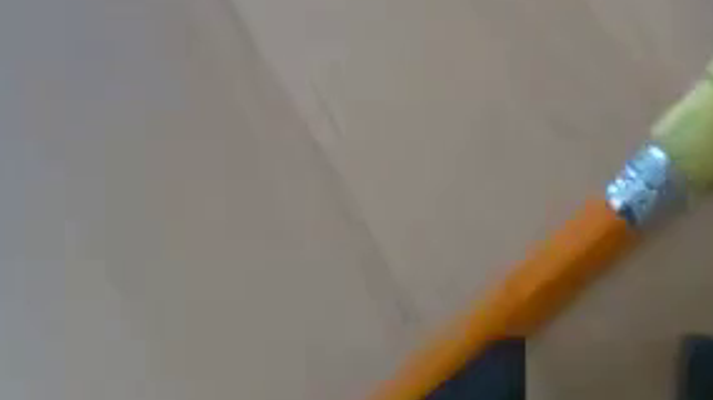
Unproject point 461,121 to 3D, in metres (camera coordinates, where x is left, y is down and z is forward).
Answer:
(-0.016, -0.012, 0.122)

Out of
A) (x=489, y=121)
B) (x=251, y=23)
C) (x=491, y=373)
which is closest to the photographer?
(x=491, y=373)

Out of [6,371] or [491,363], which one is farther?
[6,371]

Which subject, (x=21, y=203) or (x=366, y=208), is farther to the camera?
(x=21, y=203)

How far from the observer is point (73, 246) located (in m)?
0.159

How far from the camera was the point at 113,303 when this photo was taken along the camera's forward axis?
0.502ft

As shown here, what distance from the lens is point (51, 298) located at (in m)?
0.161

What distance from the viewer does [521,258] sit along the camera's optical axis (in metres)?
0.115

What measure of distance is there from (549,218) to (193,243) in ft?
0.208

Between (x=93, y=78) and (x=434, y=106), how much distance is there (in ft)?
0.230

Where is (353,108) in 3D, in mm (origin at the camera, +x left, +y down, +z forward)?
(0, -14, 132)

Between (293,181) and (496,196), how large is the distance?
0.036m

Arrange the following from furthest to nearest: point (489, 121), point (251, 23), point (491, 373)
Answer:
point (251, 23)
point (489, 121)
point (491, 373)

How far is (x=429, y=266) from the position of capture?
122 mm

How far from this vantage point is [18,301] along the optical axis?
16.5 centimetres

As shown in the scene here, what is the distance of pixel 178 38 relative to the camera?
152 millimetres

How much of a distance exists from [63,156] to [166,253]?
31mm

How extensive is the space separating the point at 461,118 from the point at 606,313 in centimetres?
3.7

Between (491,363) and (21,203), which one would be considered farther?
(21,203)

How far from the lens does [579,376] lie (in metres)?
0.108

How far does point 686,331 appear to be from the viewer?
0.333 feet

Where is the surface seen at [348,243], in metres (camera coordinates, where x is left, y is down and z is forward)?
(0.001, 0.007, 0.130)

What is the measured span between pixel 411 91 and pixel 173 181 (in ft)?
0.155
